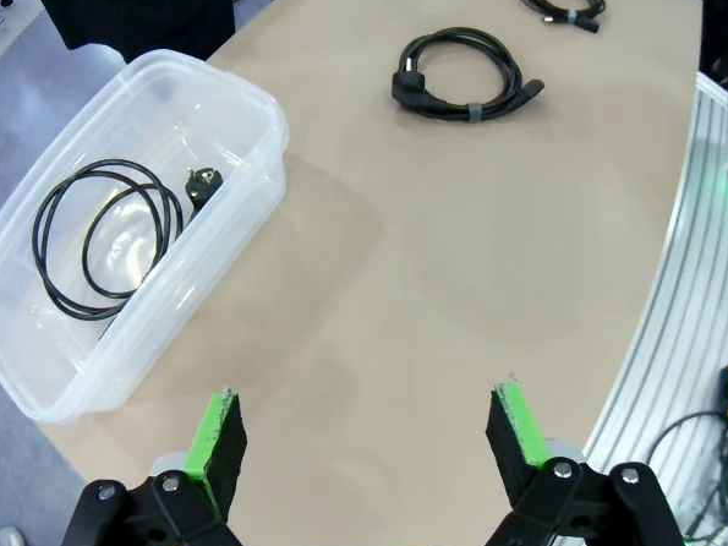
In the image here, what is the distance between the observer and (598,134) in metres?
0.456

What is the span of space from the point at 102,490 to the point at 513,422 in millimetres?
109

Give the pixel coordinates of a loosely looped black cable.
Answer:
[110,238]

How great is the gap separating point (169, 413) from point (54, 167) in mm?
268

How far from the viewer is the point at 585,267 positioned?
1.323 ft

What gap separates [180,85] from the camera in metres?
0.395

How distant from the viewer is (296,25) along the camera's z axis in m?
0.532

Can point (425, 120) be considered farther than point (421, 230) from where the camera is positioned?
Yes

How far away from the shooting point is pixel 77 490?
1.168 metres

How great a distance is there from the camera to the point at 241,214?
0.374m

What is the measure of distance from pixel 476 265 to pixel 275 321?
0.636 ft

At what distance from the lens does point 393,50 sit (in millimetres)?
505

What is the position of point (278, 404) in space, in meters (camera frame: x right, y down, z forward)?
(-0.076, 0.115, 0.374)

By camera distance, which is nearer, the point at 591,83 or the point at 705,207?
the point at 591,83

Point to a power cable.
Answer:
(466, 108)

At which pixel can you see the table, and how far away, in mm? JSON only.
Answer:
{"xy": [442, 268], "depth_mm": 409}

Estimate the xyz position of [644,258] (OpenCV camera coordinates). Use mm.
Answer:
(295, -17, 403)

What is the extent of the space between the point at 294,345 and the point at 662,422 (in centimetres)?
49.4

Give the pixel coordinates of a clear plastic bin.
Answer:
[252, 183]

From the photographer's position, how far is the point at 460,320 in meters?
0.392

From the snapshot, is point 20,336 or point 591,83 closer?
point 20,336
